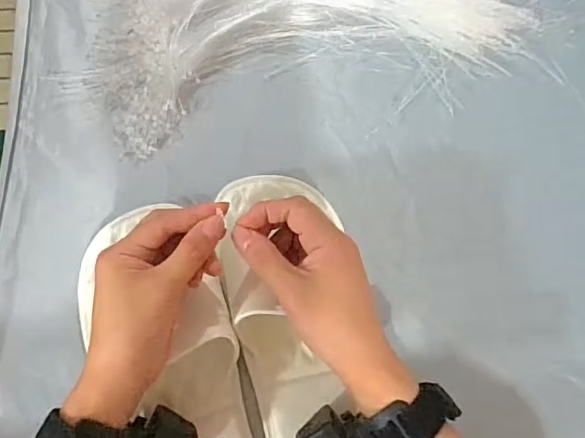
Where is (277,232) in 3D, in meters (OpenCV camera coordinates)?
(-0.012, 0.009, 0.363)

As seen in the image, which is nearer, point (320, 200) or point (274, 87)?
point (320, 200)

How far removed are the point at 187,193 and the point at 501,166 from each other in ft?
0.962

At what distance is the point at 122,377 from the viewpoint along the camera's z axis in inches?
11.79

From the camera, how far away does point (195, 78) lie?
472 millimetres

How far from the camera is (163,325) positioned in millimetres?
311

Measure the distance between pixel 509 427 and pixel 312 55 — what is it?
361 mm

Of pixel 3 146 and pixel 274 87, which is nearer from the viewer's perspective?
pixel 3 146

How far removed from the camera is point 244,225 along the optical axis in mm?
344

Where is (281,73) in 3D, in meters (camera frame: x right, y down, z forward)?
(-0.012, -0.148, 0.500)

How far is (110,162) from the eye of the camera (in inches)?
17.61

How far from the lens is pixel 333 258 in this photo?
13.06 inches

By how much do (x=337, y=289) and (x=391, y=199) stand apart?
164 millimetres

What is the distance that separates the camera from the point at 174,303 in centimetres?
31.6

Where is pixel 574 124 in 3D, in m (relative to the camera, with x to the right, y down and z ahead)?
(0.275, -0.095, 0.517)

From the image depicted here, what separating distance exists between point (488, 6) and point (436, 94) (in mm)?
125

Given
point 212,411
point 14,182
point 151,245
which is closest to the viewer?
point 151,245

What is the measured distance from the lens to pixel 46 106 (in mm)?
460

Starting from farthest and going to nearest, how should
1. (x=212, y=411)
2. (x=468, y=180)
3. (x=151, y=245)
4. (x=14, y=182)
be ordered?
1. (x=468, y=180)
2. (x=14, y=182)
3. (x=212, y=411)
4. (x=151, y=245)

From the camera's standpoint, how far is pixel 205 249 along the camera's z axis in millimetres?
329

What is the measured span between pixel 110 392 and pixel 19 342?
0.139m

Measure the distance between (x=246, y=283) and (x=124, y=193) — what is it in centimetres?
15.0

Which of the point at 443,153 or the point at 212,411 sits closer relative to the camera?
the point at 212,411
